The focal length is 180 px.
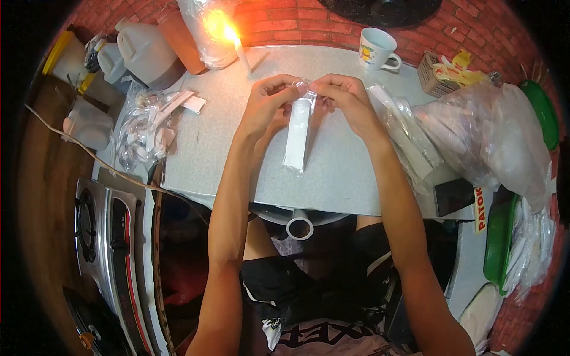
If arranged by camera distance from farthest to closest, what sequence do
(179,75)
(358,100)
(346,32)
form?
(179,75) → (346,32) → (358,100)

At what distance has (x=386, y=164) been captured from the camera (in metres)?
0.277

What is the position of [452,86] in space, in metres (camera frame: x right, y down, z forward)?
(0.401, -0.241, 0.272)

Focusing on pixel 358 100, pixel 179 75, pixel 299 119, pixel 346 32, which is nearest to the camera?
pixel 358 100

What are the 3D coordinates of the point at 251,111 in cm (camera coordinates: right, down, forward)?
(-6.7, -11.4, 27.2)

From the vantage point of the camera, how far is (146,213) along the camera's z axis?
348 millimetres

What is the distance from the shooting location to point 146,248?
333 millimetres

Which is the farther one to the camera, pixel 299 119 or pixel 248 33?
pixel 248 33

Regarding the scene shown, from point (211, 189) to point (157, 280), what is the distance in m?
0.310

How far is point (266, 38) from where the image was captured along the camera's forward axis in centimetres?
38.5

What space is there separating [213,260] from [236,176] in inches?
6.47

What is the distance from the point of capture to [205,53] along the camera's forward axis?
0.330 metres

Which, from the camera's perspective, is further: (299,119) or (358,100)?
(299,119)

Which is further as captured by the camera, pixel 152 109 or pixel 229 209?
pixel 152 109

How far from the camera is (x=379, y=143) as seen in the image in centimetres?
27.3

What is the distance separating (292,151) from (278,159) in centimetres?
4.1

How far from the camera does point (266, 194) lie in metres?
0.350

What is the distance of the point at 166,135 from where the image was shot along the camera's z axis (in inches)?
14.13

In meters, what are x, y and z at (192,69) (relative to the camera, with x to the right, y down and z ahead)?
(-0.277, -0.310, 0.372)

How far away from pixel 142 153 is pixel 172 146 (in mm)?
87

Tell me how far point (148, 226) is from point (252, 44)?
567 millimetres

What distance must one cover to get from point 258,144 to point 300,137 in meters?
0.093

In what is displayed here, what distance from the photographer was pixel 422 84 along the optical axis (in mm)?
355
